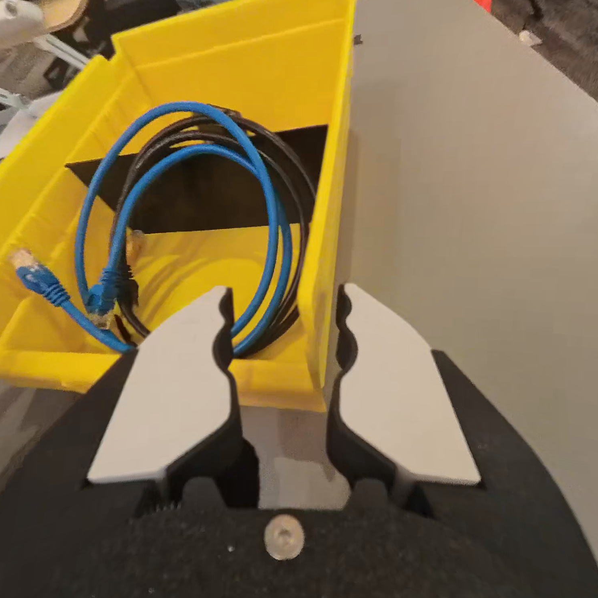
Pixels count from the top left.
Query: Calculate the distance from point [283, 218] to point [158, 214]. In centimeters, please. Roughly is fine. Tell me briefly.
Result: The real-world distance between point [283, 218] and point [158, 214] is approximately 13 cm.
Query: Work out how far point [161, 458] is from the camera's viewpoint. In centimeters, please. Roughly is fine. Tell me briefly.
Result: Point [161, 458] lies at roughly 6 cm from the camera.
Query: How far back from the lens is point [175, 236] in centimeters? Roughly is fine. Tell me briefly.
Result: Looking through the camera, point [175, 236] is about 28 cm away.
